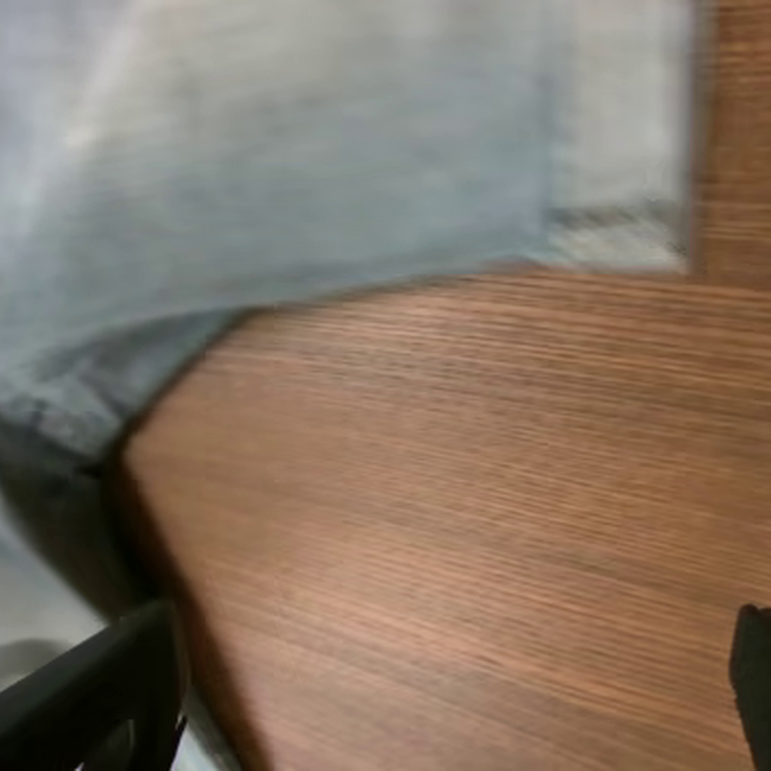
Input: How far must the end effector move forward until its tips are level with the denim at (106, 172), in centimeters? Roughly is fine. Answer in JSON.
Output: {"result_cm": 23}
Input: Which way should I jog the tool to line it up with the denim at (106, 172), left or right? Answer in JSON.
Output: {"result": "left"}
